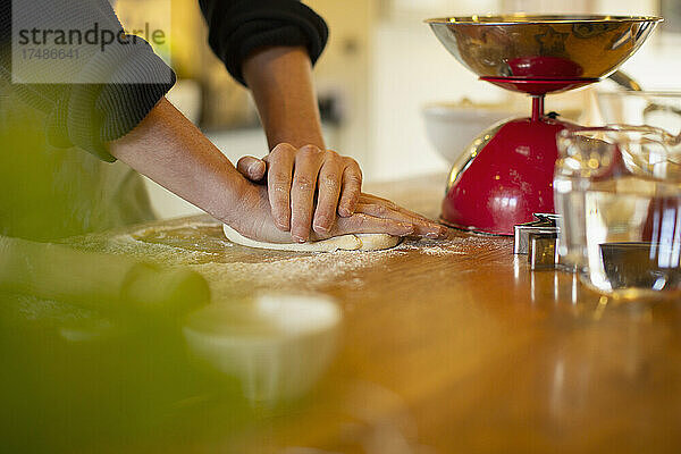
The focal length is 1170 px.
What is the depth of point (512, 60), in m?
1.15
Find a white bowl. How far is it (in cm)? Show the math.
Position in the image: (267, 343)
Endpoints: (187, 343), (335, 343)
Span in the image = 335 - 187 = 148 px
Real span ≈ 9.7 cm
Depth = focal length * real span / span in the image = 1170 * 9.7 / 148 = 76.7 cm
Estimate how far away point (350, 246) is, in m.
1.11
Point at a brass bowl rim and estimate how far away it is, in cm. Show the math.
Position in the image: (541, 18)
Endpoints: (423, 20), (662, 18)
Span in the image = sqrt((662 - 423)^2 + (20 - 18)^2) = 239 px
Real span ≈ 24.7 cm
Depth = focal length * real span / span in the image = 1170 * 24.7 / 239 = 120.9 cm
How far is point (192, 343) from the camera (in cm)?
77.3
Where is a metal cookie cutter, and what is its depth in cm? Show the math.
Position in the image: (538, 241)
Endpoints: (537, 213), (539, 269)
Span in the image = sqrt((539 - 537)^2 + (269 - 213)^2) = 56 px
Real span ≈ 4.9 cm
Depth = focal length * real span / span in the image = 1170 * 4.9 / 56 = 102.4 cm
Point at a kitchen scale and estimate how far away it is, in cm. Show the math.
Position in the image: (537, 74)
Endpoints: (469, 228), (566, 17)
Span in the image = sqrt((566 - 469)^2 + (228 - 17)^2) = 232 px
Real span ≈ 23.3 cm
Depth = focal length * real span / span in the image = 1170 * 23.3 / 232 = 117.5 cm
